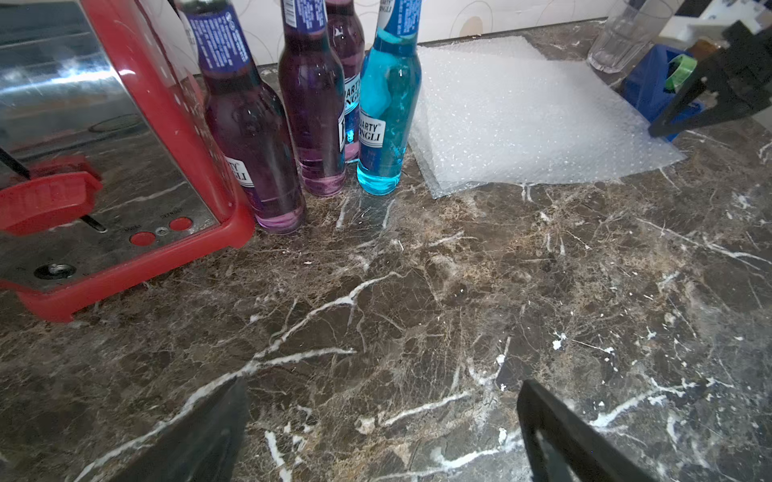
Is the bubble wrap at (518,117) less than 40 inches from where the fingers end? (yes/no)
yes
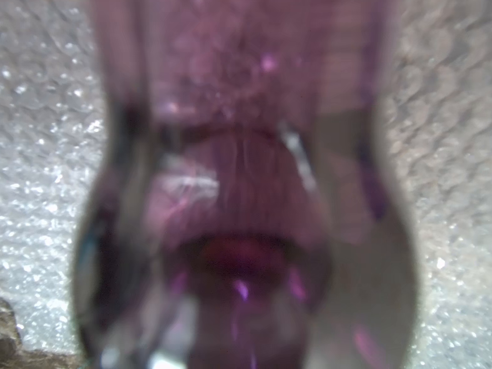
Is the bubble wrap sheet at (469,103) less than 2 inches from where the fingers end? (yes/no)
no
